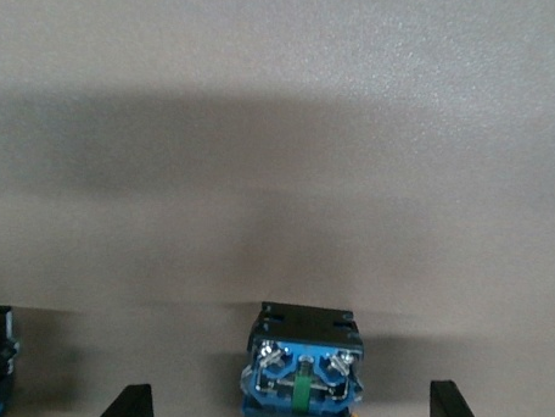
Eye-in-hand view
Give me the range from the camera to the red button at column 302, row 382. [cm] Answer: 14.0
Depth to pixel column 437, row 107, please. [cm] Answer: 14.4
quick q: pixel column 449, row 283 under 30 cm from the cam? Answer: yes
